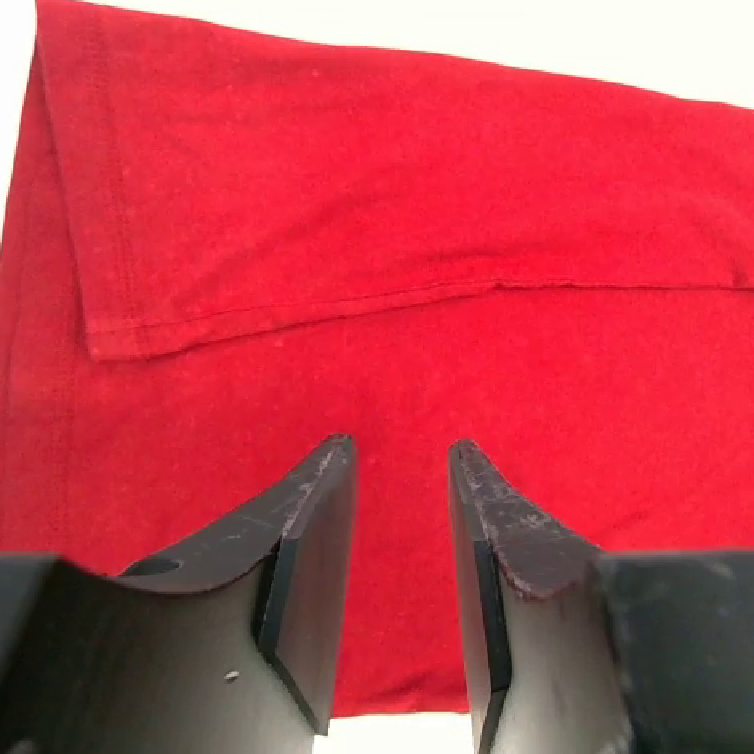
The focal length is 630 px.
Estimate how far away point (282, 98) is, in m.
0.305
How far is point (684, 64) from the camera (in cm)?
37.3
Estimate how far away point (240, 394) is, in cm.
29.8
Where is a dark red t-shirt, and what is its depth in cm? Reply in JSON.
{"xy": [279, 242], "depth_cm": 30.0}
